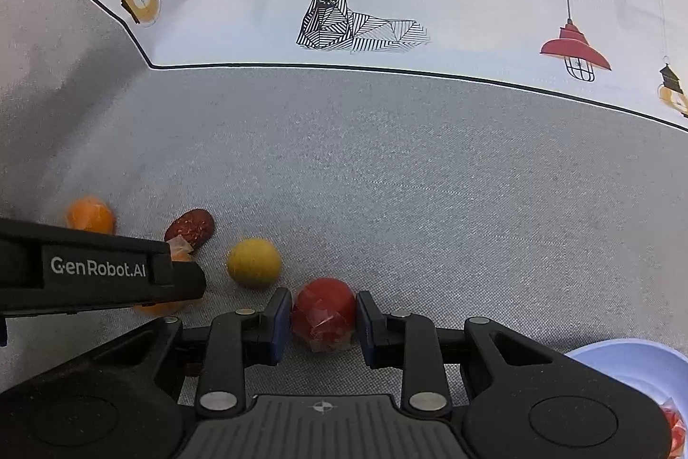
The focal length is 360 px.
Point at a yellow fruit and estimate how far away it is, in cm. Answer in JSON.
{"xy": [254, 262], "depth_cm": 17.4}
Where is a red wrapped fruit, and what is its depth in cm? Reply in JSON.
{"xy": [324, 315], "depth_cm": 13.0}
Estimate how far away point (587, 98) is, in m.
0.233
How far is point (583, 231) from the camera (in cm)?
17.5
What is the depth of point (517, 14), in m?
0.270
